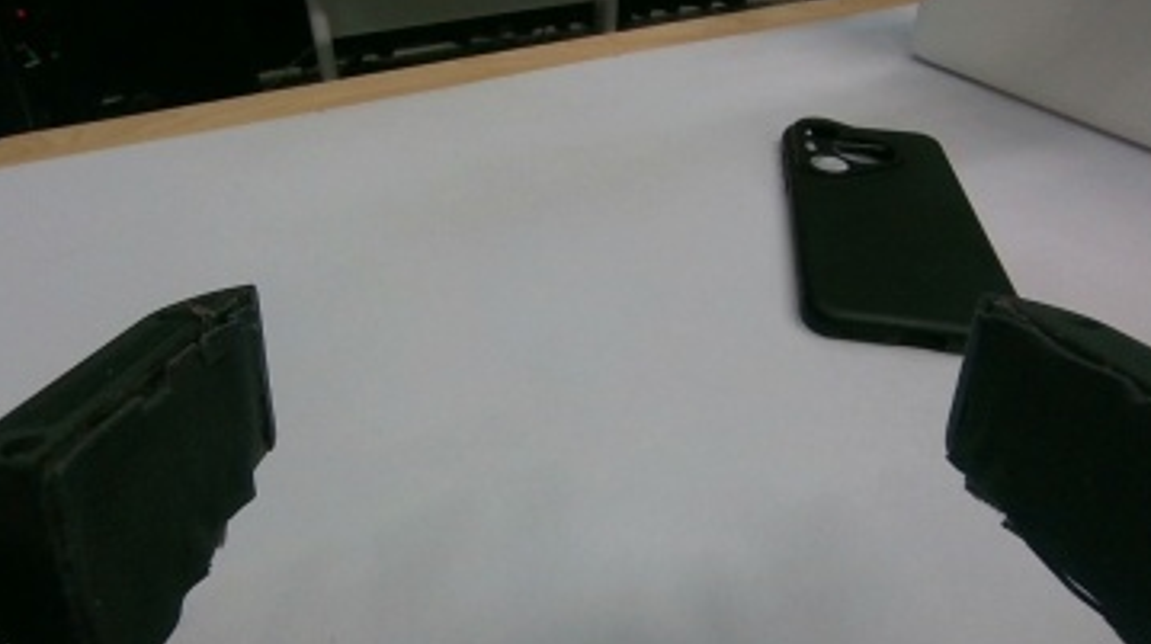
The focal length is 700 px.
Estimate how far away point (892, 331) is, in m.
0.242
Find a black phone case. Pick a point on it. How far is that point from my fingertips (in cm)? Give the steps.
Where the fingertips would meet: at (604, 339), depth ~ 11.4 cm
Black phone case: at (896, 261), depth ~ 26.8 cm
Forward = object depth - fingertip depth = 26.8 - 11.4 = 15.4 cm
Right of the fingertips ~ 12.6 cm
Down from the fingertips ~ -2.0 cm
Straight-line distance = sqrt(forward**2 + right**2 + down**2) = sqrt(15.4**2 + 12.6**2 + (-2.0)**2) = 20.0 cm
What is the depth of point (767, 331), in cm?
25.1
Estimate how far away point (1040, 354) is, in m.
0.076
